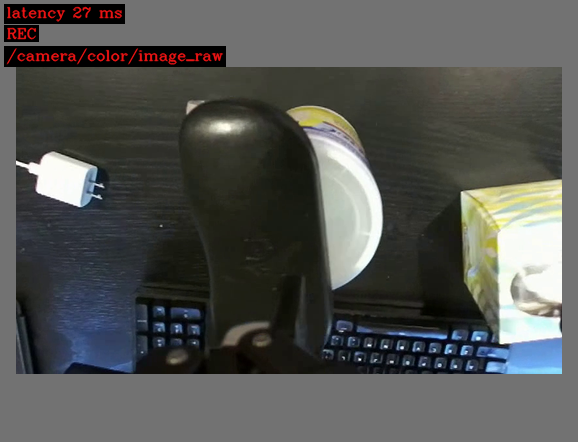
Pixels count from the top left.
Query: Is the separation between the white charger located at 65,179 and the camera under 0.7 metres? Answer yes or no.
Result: Yes.
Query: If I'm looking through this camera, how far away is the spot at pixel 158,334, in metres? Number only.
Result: 0.554
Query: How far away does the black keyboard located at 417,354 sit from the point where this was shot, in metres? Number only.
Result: 0.536
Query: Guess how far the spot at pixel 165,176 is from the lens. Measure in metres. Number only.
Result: 0.527
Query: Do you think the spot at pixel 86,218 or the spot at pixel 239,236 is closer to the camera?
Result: spot at pixel 239,236
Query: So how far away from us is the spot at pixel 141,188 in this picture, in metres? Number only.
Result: 0.534
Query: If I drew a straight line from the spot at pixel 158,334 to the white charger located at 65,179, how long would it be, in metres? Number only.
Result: 0.191
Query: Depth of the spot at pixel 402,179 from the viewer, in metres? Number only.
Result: 0.506
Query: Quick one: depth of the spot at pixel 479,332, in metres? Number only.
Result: 0.522
